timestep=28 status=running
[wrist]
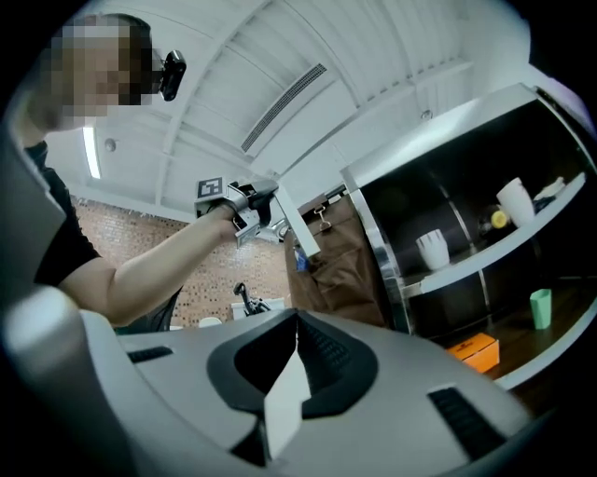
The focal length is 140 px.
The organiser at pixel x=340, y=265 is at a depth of 27 centimetres.
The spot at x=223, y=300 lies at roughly 237 centimetres from the camera.
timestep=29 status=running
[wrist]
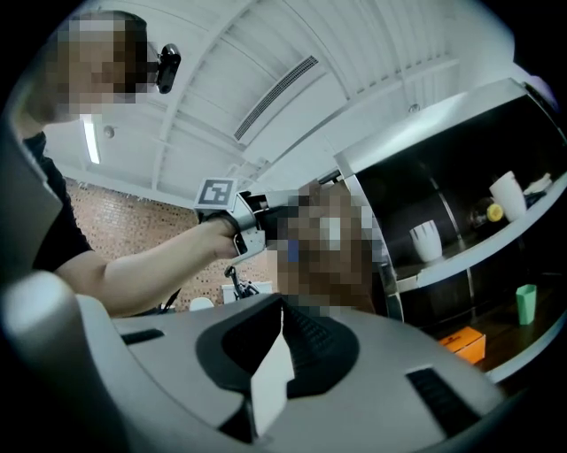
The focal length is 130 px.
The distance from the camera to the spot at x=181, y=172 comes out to 215 centimetres.
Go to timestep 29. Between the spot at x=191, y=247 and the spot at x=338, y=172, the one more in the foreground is the spot at x=191, y=247.
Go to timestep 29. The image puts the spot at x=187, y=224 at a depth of 248 centimetres.
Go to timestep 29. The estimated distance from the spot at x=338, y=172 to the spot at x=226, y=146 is 235 centimetres.
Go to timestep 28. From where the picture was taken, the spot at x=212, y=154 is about 183 centimetres away.
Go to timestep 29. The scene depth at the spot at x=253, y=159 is 196 centimetres.
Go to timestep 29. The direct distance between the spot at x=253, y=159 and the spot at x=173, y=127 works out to 139 centimetres.
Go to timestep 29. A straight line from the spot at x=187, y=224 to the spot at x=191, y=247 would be 298 centimetres long.
